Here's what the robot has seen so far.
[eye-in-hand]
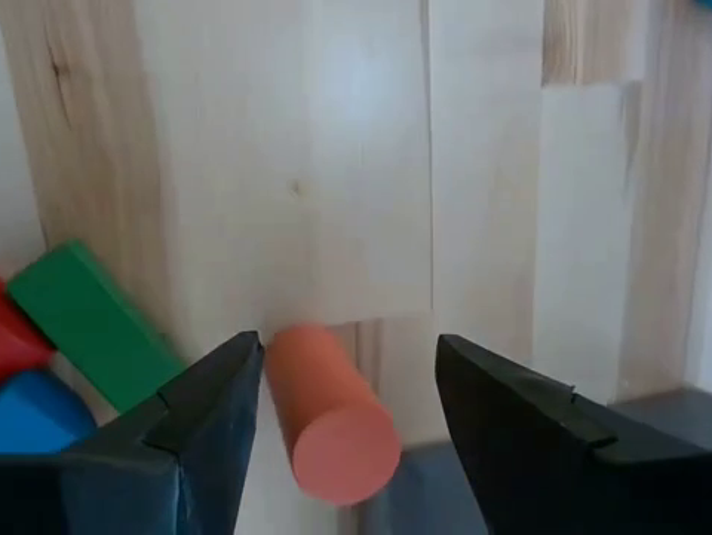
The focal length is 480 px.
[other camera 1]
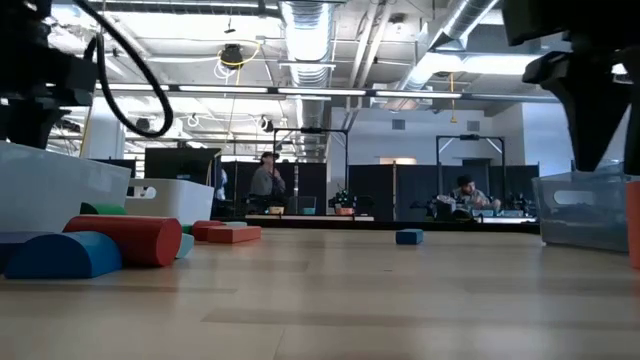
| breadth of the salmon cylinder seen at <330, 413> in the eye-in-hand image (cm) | 2.8 |
